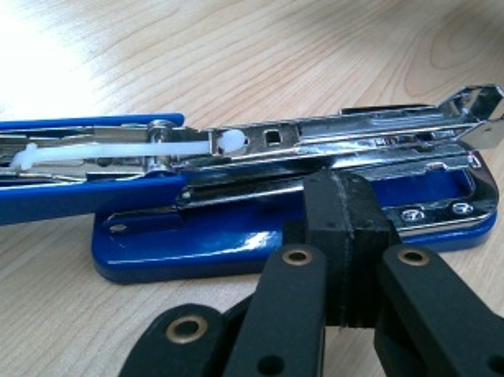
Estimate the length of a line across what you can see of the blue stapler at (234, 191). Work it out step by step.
True size ~ 4.4 cm
Edges: (230, 127), (241, 272)
Size in the image = sqrt((241 - 230)**2 + (272 - 127)**2) = 145 px
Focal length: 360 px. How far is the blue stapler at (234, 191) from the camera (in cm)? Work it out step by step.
Distance = focal length * true size / size in the image = 360 * 4.4 / 145 = 10.9 cm
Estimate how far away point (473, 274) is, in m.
0.12
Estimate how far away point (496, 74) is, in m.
0.18
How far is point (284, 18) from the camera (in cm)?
19.7
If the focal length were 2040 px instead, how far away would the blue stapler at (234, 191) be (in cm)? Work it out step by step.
Distance = focal length * true size / size in the image = 2040 * 4.4 / 145 = 61.9 cm
